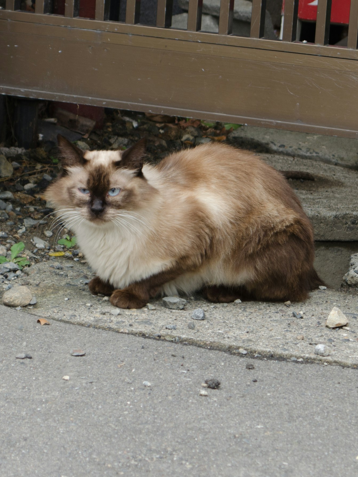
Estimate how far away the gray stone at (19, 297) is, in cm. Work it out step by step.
Edges: (1, 298), (36, 298)
Real span ≈ 13.0 cm
Apparent span = 36 - 1 = 35 px
Focal length ≈ 890 px
Distance from the camera = focal length * real span / apparent span = 890 * 13.0 / 35 = 330.6 cm
